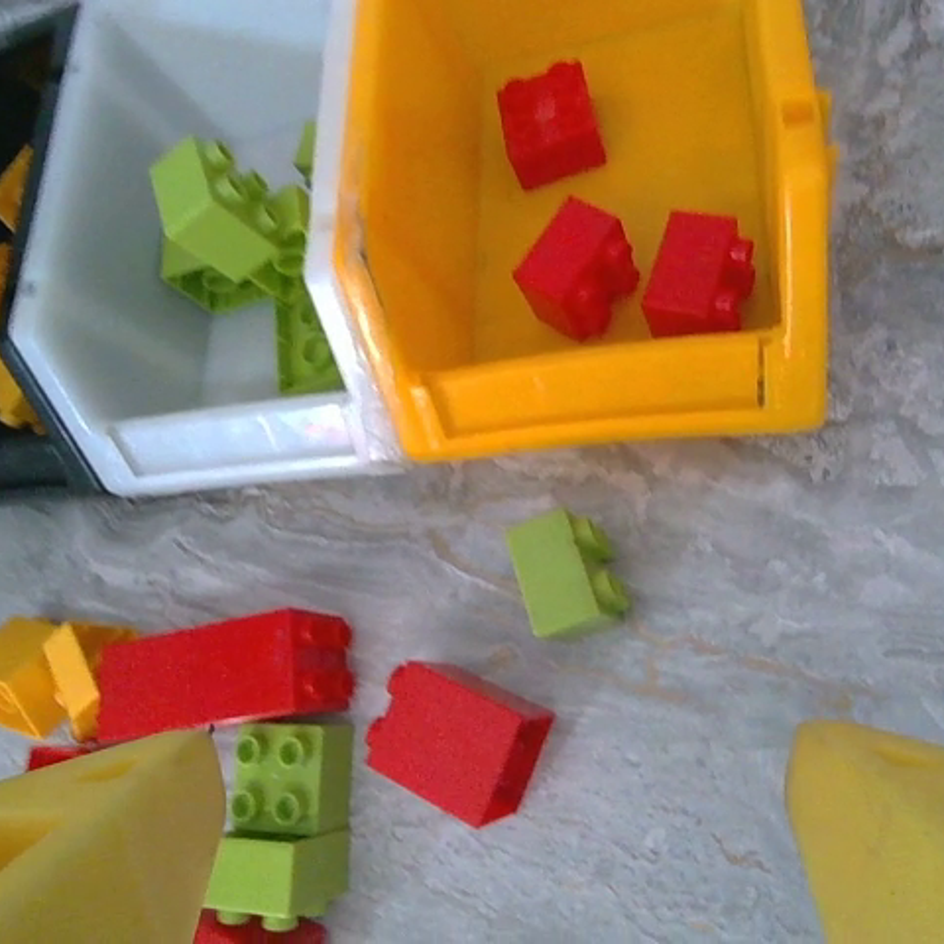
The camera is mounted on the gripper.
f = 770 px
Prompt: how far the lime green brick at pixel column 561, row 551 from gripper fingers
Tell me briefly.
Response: 0.120 m, roughly.

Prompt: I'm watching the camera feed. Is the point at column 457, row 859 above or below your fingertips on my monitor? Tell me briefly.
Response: In the picture, the point at column 457, row 859 is below the fingertips.

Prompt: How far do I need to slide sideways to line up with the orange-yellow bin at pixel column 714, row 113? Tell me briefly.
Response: My estimate is 0.075 m right.

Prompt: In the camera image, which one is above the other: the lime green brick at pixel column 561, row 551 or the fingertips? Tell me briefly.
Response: The lime green brick at pixel column 561, row 551 appears above the fingertips in the camera image.

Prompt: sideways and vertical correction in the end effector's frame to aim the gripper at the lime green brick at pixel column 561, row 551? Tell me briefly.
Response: Move the gripper 0.017 m right and 0.038 m down.

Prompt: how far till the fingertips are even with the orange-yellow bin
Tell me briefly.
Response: 0.221 m in the pointing direction.

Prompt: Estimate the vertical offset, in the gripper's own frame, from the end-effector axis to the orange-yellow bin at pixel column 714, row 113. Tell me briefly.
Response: Go 0.072 m up.

